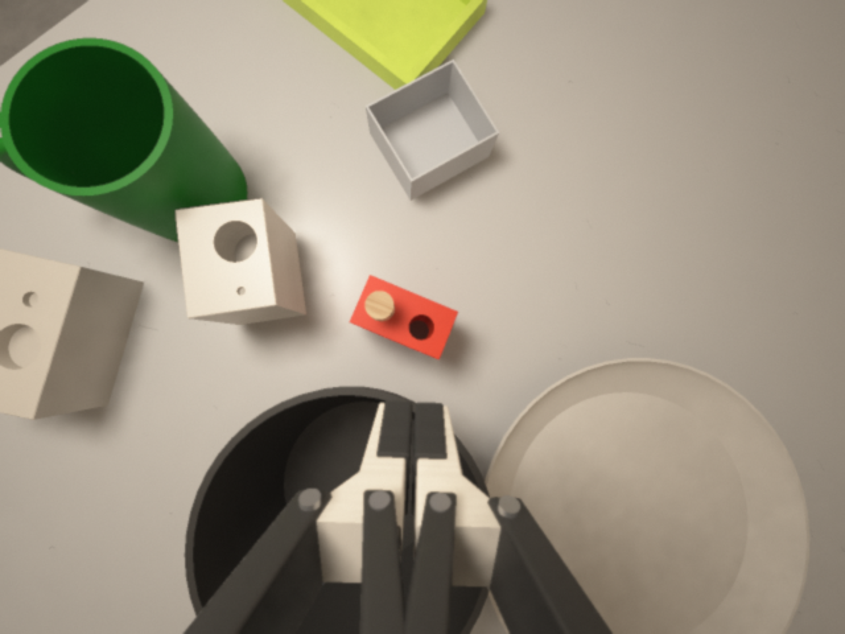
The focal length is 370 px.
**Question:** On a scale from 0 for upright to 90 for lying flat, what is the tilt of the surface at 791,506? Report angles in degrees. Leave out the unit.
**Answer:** 45

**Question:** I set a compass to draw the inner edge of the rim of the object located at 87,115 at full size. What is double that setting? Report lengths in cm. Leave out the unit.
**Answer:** 8

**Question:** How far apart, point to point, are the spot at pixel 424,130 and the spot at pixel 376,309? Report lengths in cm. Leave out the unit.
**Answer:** 17

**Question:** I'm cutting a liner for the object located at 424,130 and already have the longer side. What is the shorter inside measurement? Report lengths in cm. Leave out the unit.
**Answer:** 6

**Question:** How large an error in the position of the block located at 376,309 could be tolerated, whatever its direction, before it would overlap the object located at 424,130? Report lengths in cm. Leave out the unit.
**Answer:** 8

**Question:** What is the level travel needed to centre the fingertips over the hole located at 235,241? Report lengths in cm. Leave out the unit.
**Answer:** 14

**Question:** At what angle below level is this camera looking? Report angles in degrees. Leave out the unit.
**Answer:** 85

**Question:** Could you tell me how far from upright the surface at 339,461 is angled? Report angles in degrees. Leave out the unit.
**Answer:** 90

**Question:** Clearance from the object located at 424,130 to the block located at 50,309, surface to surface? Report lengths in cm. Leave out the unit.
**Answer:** 21

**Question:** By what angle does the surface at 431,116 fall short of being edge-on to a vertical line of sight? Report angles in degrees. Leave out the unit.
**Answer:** 90

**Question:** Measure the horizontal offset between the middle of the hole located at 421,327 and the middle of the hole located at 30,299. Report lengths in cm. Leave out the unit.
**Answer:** 24

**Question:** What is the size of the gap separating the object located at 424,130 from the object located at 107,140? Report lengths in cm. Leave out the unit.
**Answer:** 10

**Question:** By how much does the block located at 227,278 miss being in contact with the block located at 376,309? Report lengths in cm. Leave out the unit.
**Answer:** 4

